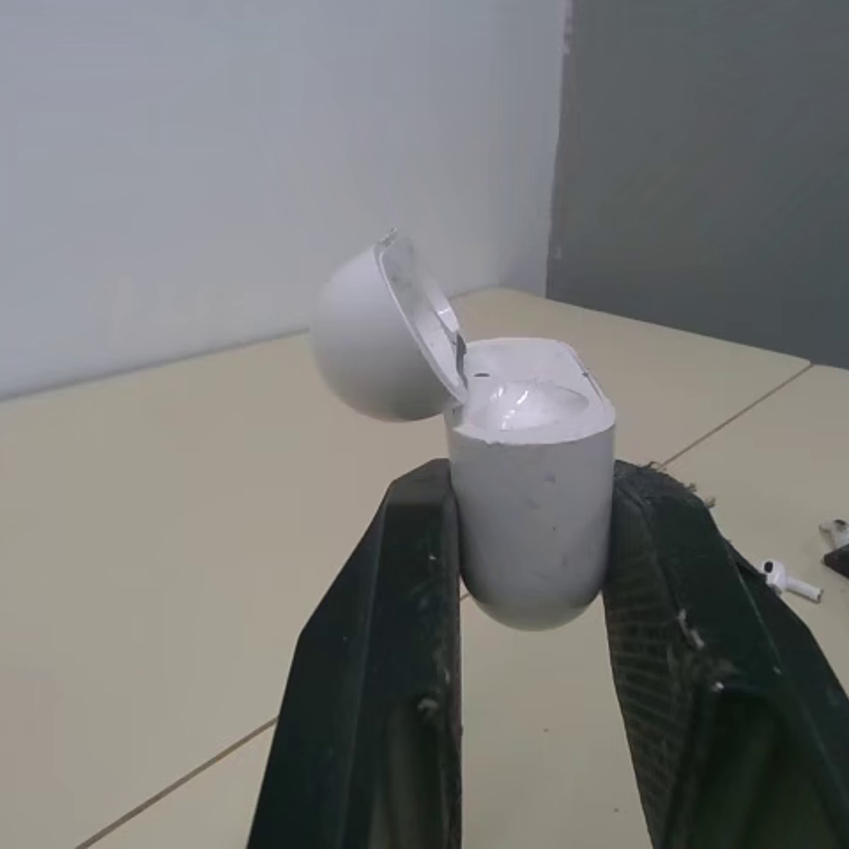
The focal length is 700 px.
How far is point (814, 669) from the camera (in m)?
0.06
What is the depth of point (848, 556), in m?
0.33
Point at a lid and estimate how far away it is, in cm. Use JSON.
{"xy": [386, 340], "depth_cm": 8.0}
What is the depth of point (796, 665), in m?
0.06
